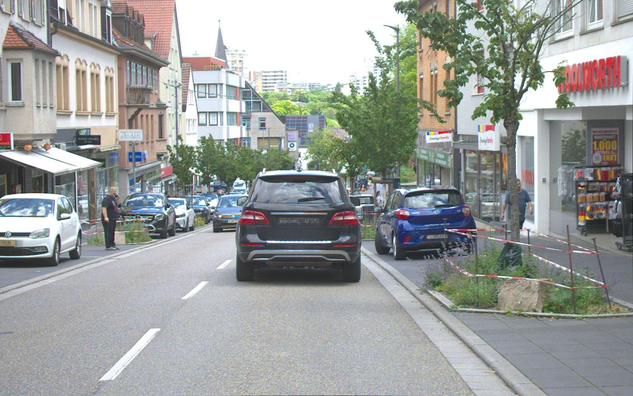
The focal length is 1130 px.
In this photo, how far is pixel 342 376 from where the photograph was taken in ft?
29.1

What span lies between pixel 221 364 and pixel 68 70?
36.9m

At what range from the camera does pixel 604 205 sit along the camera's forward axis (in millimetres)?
25033

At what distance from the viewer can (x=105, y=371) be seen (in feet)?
29.9

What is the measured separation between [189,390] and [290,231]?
815cm

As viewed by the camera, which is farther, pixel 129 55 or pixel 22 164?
pixel 129 55

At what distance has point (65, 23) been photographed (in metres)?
42.2

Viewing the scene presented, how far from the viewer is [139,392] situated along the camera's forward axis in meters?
8.13

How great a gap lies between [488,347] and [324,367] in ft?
5.99

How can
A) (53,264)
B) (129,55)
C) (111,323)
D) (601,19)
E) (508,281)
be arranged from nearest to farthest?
1. (111,323)
2. (508,281)
3. (53,264)
4. (601,19)
5. (129,55)

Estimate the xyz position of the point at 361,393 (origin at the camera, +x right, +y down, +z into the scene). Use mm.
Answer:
(343, 1448, 8266)

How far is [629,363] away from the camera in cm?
919

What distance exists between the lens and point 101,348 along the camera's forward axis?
34.9 ft

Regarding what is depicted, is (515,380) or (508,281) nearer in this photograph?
(515,380)

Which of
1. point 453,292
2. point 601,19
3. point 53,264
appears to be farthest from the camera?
point 601,19

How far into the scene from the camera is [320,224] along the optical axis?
16.4m

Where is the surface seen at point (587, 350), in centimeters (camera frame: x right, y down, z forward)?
(240, 137, 995)

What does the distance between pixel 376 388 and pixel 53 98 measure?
30.2m

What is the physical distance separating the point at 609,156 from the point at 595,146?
4031mm

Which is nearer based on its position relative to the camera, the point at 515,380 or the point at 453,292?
the point at 515,380

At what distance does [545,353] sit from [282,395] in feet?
9.68

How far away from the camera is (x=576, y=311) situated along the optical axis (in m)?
12.3

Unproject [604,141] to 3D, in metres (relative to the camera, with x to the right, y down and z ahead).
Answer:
(6.51, -1.17, 25.36)
